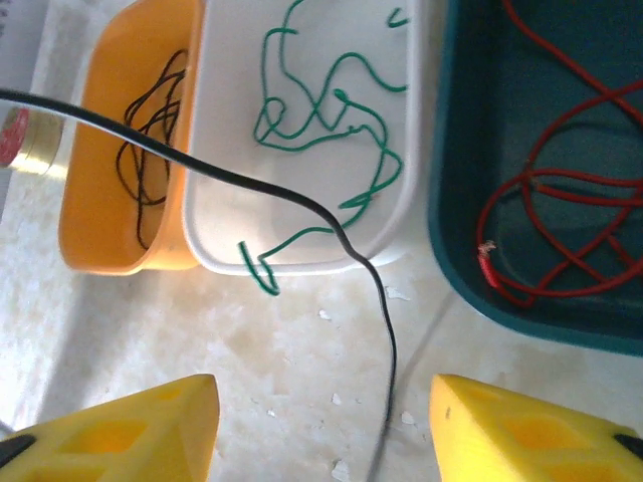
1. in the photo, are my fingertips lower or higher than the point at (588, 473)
higher
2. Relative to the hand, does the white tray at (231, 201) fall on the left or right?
left
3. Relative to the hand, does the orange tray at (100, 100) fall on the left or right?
left
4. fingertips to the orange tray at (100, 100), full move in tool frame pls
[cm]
21.5 to the left / 3.3 up / 33.8 forward
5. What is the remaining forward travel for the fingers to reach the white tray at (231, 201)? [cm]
20.8
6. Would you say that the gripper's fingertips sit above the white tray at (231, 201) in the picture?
no
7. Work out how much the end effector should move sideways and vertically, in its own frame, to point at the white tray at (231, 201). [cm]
6.6 to the left / 2.5 down
